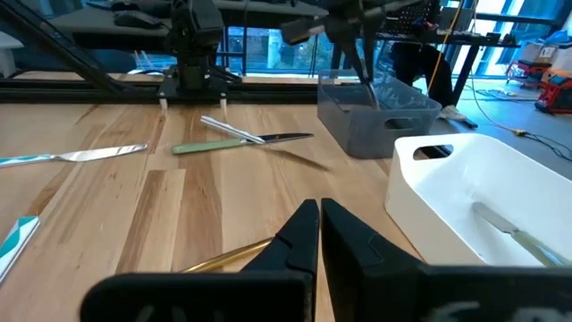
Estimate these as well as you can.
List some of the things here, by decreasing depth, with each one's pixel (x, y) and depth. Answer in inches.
gray plastic bin: [331, 89], 21.0 in
green handled knife: [198, 147], 16.3 in
teal and white knife: [90, 155], 14.8 in
white plastic bin: [431, 201], 13.8 in
gold utensil handle: [227, 258], 10.2 in
green handled knife: [548, 257], 8.0 in

